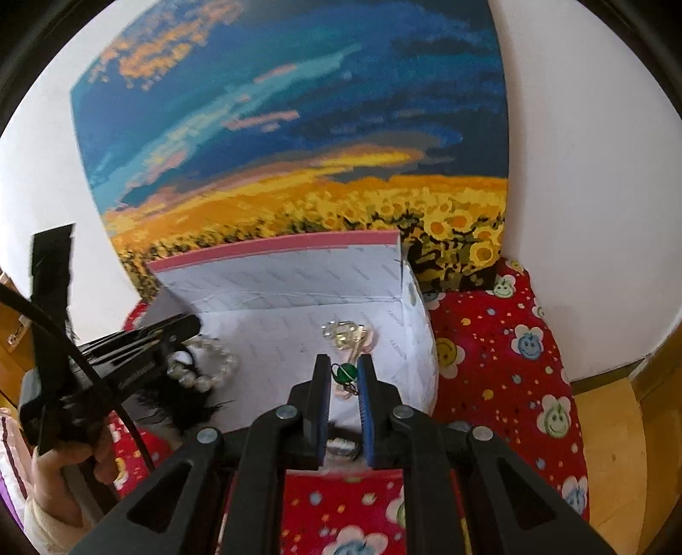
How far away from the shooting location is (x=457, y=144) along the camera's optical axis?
16.4 cm

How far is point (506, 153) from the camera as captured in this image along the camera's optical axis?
0.517ft

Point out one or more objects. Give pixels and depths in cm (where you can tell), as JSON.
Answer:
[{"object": "sunflower-field painting", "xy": [298, 128], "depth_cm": 17.3}, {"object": "round glossy green bead pendant", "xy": [345, 372]}]

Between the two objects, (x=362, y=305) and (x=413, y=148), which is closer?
(x=413, y=148)

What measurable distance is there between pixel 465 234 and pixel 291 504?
10.10 inches

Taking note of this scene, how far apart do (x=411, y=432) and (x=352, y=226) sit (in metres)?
0.186

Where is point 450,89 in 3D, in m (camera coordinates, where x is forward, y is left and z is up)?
(0.136, -0.080, 0.153)

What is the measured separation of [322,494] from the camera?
0.140 meters

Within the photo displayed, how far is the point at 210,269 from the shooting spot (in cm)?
23.9

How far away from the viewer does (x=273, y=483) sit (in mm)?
48

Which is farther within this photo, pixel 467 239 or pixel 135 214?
pixel 135 214

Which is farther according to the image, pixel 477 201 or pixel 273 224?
pixel 273 224

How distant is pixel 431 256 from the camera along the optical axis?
230 mm

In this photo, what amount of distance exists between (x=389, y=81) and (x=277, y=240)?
0.155 m

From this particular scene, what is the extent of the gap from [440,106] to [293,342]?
23.6cm

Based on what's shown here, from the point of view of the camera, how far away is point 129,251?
0.272 meters

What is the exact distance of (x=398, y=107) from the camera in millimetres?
153

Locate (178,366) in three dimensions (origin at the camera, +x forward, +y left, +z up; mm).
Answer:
(181, 136, -59)
